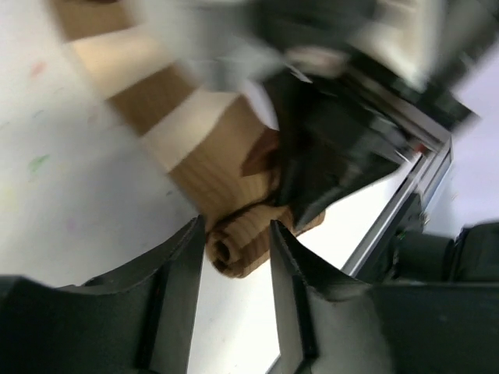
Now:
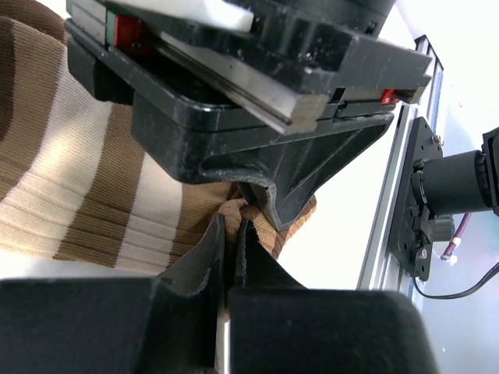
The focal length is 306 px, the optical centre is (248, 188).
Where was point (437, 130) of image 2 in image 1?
[426, 209]
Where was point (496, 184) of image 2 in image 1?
[456, 270]
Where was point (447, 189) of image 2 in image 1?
[416, 259]
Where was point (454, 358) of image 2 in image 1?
out of view
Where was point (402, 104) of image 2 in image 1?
[407, 175]
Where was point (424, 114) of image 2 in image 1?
[421, 192]
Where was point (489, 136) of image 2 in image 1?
[465, 230]
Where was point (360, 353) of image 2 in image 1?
on the gripper
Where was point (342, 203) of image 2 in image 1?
[329, 234]
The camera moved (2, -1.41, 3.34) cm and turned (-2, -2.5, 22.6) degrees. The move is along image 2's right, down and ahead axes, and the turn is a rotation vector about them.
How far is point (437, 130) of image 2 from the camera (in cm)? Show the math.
Same point in image 1: (426, 209)
Lens distortion: small
Corrected for the turn = (426, 209) rotated by (2, 2.5, -22.6) degrees = (437, 124)
Shift in y = 124 - 130 = -6 px, too small to triangulate
Estimated depth: about 43.0 cm
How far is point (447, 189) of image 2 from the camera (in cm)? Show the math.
Same point in image 1: (416, 259)
Lens distortion: small
Corrected for the turn = (416, 259) rotated by (2, 2.5, -22.6) degrees = (446, 176)
Shift in y = 176 - 189 = -13 px
Pixels from centre = 176 - 188 = -12 px
Depth = (focal length * move down - pixels from centre * move ahead) / shift = (306 * (-1.41) - (-12) * 3.34) / (-13) = (-431.46 - (-40.08)) / (-13) = -391.38 / (-13) = 30.1 cm
